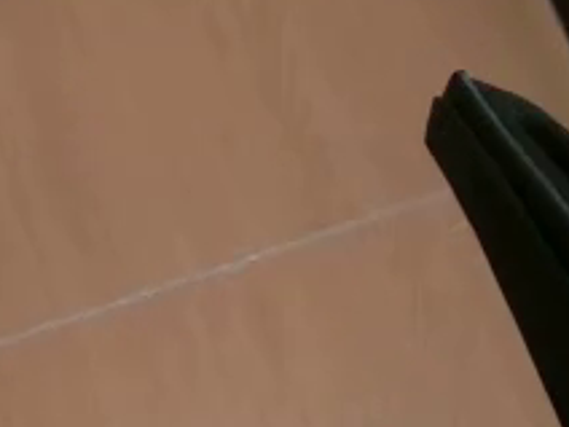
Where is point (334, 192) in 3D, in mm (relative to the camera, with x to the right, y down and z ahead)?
(41, -21, 854)

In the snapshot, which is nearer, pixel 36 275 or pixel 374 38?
pixel 36 275

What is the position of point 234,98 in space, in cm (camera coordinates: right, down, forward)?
(-4.8, -11.0, 83.9)

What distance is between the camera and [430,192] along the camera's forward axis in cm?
88.3

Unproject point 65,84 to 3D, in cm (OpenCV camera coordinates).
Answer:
(-19.9, -11.8, 77.9)

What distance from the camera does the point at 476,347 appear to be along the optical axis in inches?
34.12

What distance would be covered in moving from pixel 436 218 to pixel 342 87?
15.1 cm

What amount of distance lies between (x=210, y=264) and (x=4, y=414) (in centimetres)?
22.2

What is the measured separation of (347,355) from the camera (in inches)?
32.25

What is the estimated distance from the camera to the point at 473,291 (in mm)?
875

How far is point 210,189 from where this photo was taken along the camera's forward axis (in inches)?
31.86

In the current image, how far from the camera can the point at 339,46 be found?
891 mm

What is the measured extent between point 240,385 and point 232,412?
0.024m

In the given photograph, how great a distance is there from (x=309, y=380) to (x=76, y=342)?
0.678 ft

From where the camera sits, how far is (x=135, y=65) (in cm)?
80.9

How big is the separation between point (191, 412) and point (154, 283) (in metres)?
0.112

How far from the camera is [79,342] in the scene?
2.408 ft

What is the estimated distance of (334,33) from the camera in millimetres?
893

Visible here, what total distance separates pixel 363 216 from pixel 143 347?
9.64 inches
